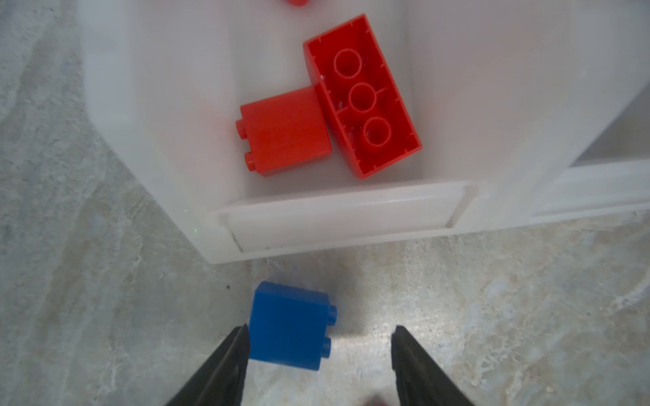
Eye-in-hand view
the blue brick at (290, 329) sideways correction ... left by 0.015 m
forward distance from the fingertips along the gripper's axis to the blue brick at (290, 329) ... 0.011 m
